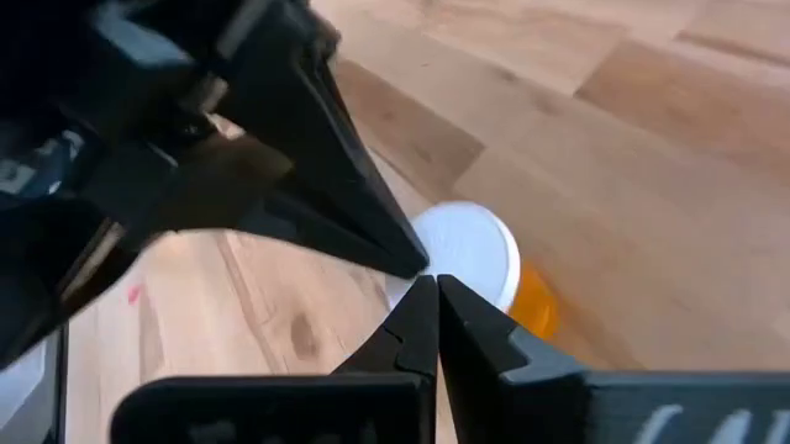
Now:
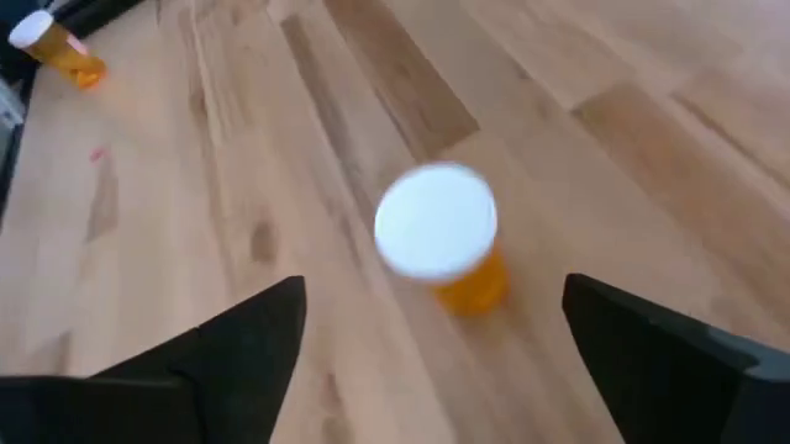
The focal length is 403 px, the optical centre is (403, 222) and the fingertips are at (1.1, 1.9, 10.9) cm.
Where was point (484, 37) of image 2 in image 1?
[459, 55]
